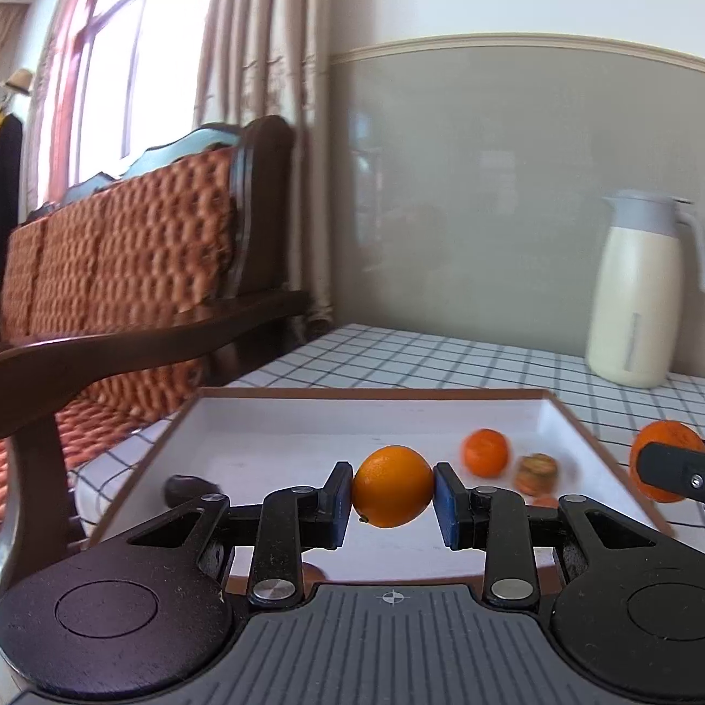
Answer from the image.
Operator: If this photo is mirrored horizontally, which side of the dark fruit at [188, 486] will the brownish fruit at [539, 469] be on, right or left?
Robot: left
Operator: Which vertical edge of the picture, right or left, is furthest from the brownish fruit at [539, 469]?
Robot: left
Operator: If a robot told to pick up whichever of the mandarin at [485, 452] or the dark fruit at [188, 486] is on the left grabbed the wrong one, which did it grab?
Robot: the mandarin
